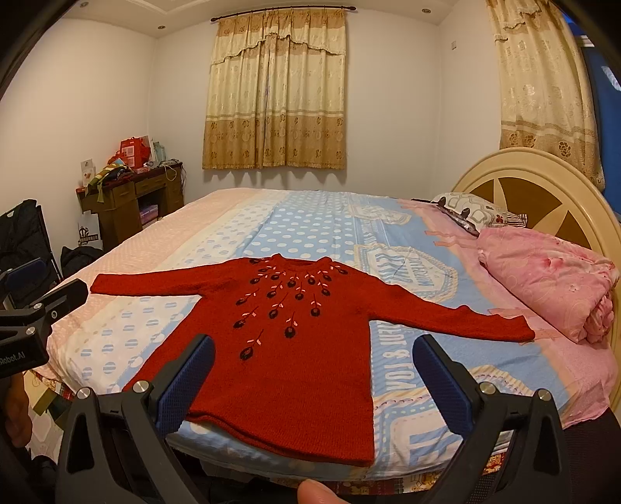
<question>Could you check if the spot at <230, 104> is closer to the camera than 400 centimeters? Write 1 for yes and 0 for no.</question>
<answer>1</answer>
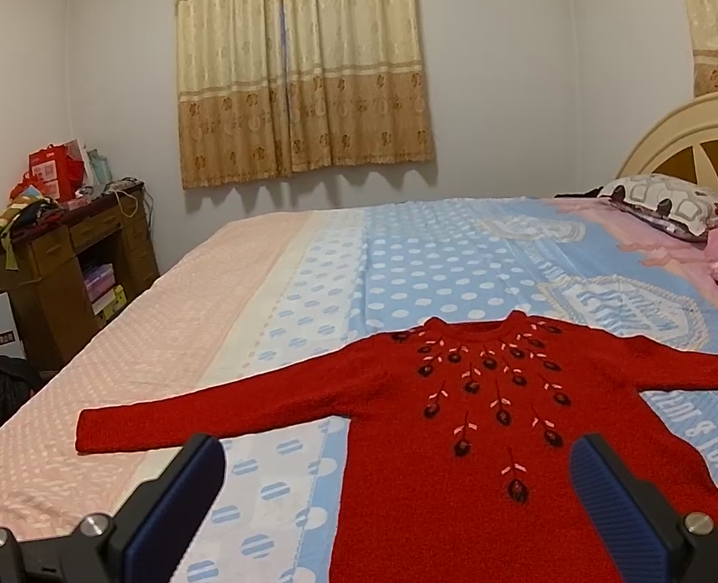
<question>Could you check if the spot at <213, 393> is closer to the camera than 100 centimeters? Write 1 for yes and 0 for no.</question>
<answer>1</answer>
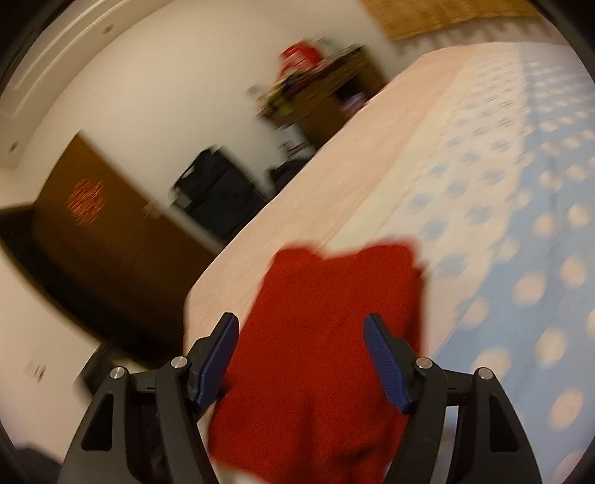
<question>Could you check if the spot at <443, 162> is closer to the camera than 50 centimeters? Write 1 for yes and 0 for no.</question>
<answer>1</answer>
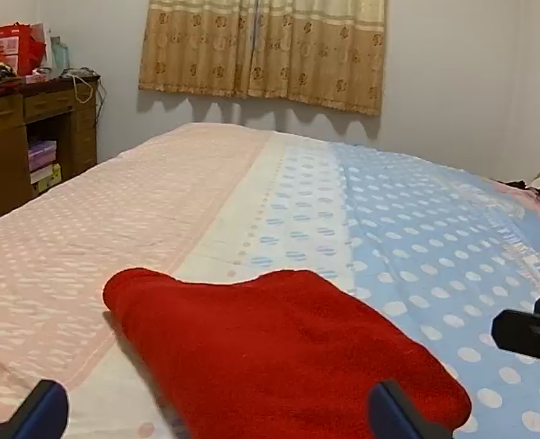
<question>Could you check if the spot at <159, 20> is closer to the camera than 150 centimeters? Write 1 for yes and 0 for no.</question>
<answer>0</answer>
